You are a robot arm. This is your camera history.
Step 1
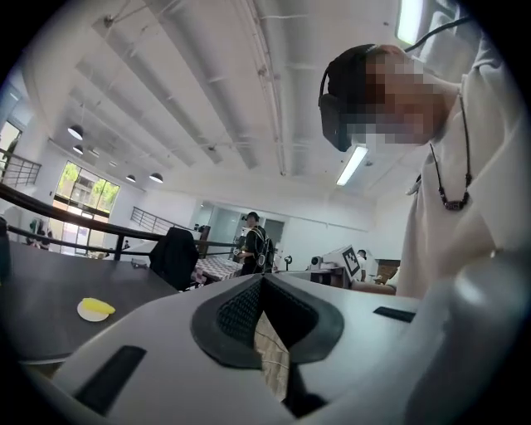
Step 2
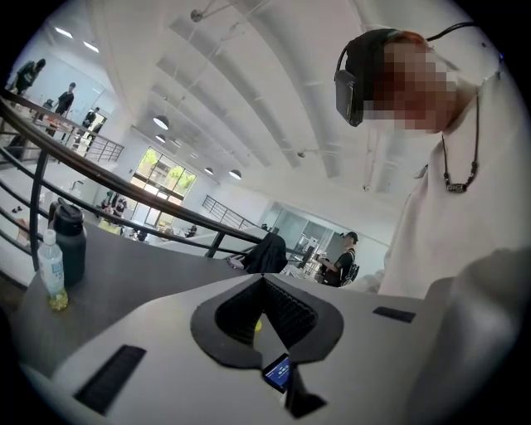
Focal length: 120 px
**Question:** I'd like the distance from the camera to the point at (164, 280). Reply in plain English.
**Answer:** The camera sees the point at (164, 280) at a depth of 42.1cm.

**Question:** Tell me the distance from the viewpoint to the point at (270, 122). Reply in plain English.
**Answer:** The camera sees the point at (270, 122) at a depth of 274.9cm.

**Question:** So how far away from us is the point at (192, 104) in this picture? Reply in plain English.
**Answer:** In this image, the depth of the point at (192, 104) is roughly 259.3cm.

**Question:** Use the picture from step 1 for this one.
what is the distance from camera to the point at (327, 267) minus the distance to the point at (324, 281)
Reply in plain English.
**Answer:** Subtracting the depth of the point at (324, 281) from that of the point at (327, 267) gives 4.0cm.

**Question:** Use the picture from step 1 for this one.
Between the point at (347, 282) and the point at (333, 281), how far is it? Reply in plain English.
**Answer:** The distance separating the point at (333, 281) and the point at (347, 282) is roughly 3.3cm.

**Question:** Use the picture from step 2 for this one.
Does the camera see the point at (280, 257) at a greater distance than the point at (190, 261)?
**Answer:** Yes.

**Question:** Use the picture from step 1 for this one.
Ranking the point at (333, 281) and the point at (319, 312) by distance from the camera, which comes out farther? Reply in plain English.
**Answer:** Of the point at (333, 281) and the point at (319, 312), the more distant from the viewpoint is the point at (333, 281).

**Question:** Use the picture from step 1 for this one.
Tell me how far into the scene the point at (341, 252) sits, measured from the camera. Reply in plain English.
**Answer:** The point at (341, 252) sits 24.6cm from the camera.

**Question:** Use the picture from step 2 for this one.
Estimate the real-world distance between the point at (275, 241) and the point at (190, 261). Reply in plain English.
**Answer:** The segment joining the point at (275, 241) and the point at (190, 261) has a length of 86.9cm.

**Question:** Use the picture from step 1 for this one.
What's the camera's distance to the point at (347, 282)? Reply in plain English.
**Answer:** The camera is separated from the point at (347, 282) by 22.0cm.

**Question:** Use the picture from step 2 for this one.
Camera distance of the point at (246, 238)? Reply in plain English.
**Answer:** The distance from the camera to the point at (246, 238) is 122.7cm.

